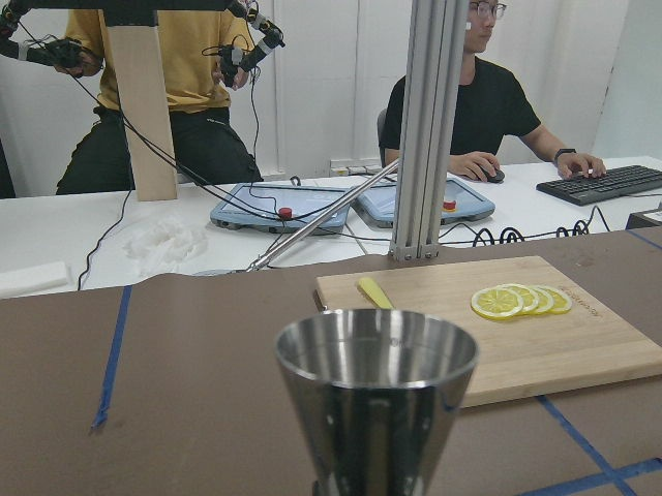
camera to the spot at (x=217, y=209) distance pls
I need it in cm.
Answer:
Roughly 106.8 centimetres from the viewpoint.
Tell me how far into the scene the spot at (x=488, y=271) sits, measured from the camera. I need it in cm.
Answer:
Approximately 64.7 centimetres.
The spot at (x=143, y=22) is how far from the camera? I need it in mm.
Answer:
Estimated at 1024 millimetres.
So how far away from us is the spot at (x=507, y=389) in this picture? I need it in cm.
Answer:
The camera is 44.8 centimetres from the spot at (x=507, y=389).
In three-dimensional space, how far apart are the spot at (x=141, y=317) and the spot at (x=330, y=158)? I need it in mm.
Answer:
2188 millimetres or so.
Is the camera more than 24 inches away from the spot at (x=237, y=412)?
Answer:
No
